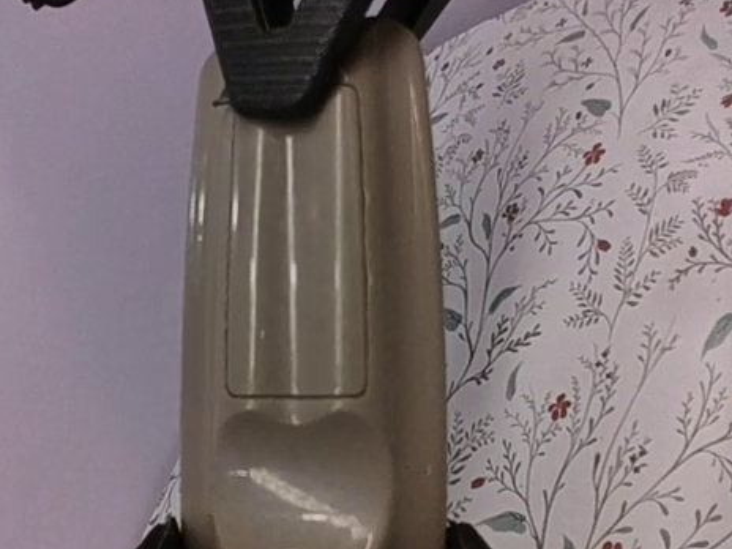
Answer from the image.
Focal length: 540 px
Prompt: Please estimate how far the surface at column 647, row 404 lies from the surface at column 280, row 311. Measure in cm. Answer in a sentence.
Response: The 3D distance between the surface at column 647, row 404 and the surface at column 280, row 311 comes to 21.8 centimetres.

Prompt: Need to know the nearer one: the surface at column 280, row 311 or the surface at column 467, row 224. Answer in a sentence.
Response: Between the surface at column 280, row 311 and the surface at column 467, row 224, the one that comes first in depth is the surface at column 280, row 311.

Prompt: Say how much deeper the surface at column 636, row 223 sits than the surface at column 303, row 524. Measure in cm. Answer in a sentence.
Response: The additional distance from the camera to the surface at column 636, row 223, beyond the surface at column 303, row 524, is 21.4 centimetres.

